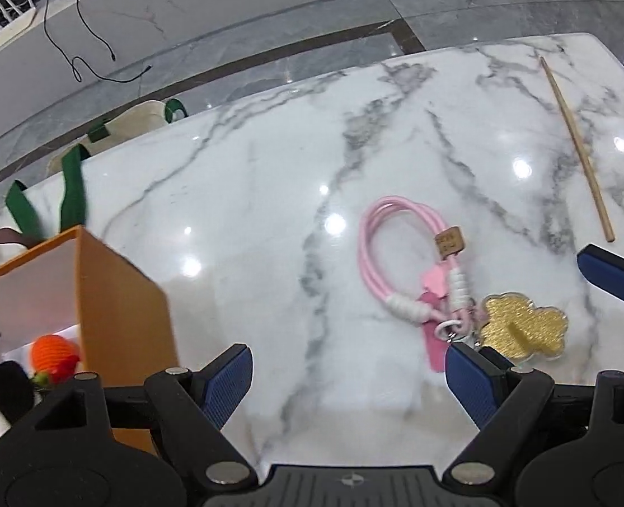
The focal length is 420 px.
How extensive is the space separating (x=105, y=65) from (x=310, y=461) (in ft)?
4.409

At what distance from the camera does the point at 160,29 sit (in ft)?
3.604

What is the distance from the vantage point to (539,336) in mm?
258

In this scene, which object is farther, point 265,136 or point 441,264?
point 265,136

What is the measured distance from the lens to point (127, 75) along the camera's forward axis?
3.827 ft

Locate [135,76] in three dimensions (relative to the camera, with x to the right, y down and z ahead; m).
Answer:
(-0.570, -0.551, 1.154)

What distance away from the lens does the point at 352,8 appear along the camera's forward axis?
1.108 meters

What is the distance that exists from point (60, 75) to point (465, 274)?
139.0 centimetres

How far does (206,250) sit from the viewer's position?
0.345 metres

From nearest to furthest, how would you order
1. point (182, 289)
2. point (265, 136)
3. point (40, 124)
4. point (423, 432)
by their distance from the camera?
point (423, 432), point (182, 289), point (265, 136), point (40, 124)

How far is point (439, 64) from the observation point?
0.391 metres

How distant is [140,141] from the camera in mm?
421

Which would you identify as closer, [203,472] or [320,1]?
[203,472]

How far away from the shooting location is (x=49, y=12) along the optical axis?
933 millimetres

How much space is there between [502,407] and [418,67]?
396 millimetres

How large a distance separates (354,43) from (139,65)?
2.280 ft

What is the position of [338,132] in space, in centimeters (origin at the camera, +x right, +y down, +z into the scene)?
(2.3, -11.1, 37.2)

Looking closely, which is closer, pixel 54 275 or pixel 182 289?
pixel 54 275

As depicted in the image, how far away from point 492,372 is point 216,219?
0.293 meters

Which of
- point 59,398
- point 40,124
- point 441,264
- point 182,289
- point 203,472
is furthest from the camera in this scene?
point 40,124

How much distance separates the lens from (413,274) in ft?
0.997

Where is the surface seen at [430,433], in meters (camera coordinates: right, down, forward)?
(0.077, 0.121, 0.254)

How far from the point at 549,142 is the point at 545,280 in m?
0.139
